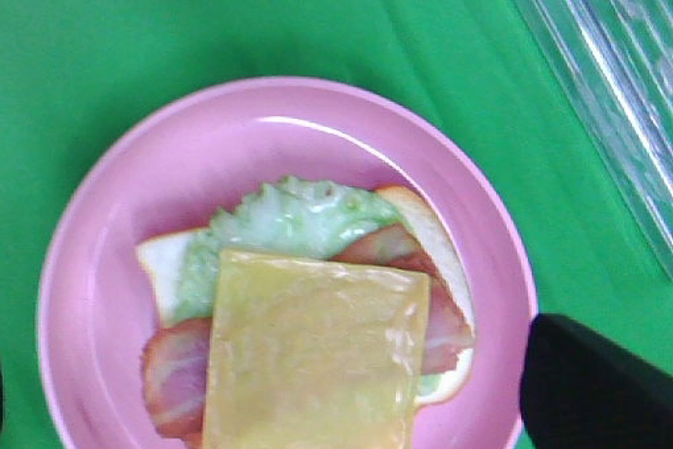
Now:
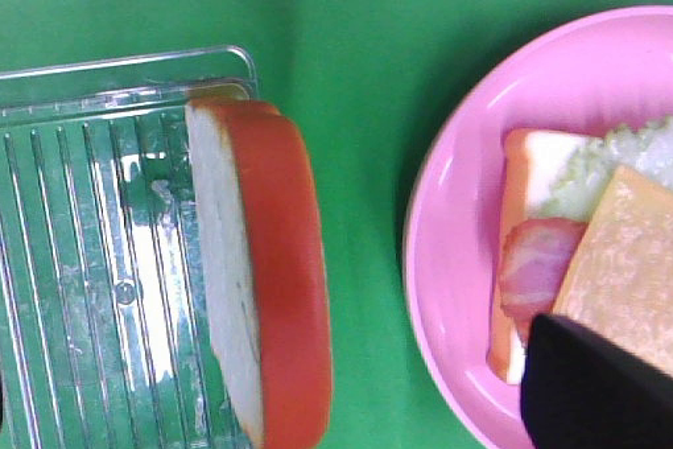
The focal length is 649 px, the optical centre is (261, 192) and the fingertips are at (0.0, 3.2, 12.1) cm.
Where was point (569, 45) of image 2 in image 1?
[164, 140]
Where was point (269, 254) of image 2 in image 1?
out of view
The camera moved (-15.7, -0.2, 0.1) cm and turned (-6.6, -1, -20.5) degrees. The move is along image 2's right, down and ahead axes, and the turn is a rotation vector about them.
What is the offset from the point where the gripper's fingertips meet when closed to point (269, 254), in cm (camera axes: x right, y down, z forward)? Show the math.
Same point in image 1: out of view, so can't triangulate
Depth by eye ≈ 15.4 cm
Right of the camera = (x - centre x) · depth / focal length = (269 - 261) · 15.4 / 649 = 0.2 cm
Down from the camera = (y - centre y) · depth / focal length = (254 - 192) · 15.4 / 649 = 1.5 cm
From the fingertips = (right, down, depth) - fingertips = (0.2, 1.5, 15.4) - (0.0, 3.2, 12.1) = (0.2, -1.7, 3.3) cm
Between the fingers? no
